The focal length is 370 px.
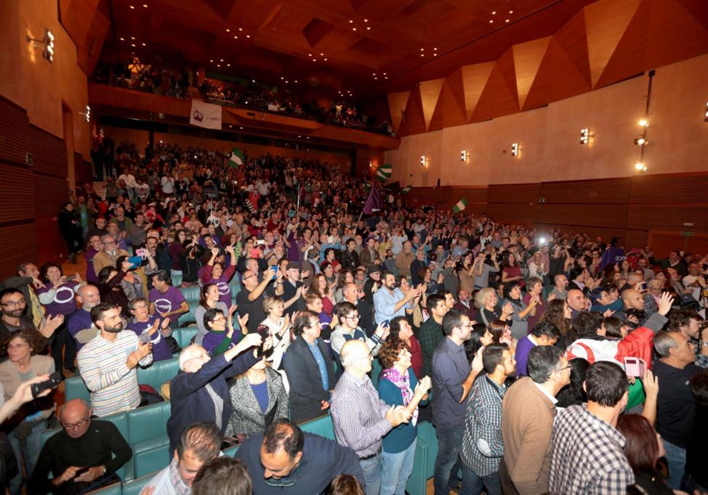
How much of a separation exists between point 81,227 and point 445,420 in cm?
1010

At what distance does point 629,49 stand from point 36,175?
1621 cm

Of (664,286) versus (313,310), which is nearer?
(313,310)

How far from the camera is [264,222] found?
36.3 ft

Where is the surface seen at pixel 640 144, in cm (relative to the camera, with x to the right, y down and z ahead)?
(895, -324, 1151)

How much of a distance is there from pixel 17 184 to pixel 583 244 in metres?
13.7

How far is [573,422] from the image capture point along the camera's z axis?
2.05m

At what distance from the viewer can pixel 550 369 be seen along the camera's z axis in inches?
91.1

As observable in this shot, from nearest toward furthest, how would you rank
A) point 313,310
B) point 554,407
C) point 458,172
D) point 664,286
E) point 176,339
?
point 554,407
point 313,310
point 176,339
point 664,286
point 458,172

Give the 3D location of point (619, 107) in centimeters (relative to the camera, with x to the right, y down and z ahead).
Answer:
(862, -455, 1196)

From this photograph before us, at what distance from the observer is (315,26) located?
16.9m

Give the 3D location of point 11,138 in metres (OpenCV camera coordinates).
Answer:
(-5.62, -1.80, 6.04)

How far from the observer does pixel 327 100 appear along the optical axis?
2627 centimetres

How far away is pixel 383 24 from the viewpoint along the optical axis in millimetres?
14336

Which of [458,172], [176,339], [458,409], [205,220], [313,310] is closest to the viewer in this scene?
[458,409]

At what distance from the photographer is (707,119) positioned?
32.0 feet

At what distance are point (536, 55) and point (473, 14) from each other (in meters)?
3.47

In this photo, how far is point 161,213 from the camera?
11.0 meters

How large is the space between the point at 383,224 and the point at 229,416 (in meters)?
9.77

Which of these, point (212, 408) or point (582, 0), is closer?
point (212, 408)

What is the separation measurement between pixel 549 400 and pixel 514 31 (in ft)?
50.4

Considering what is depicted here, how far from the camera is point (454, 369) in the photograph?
9.72ft

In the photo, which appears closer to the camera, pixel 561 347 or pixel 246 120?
pixel 561 347
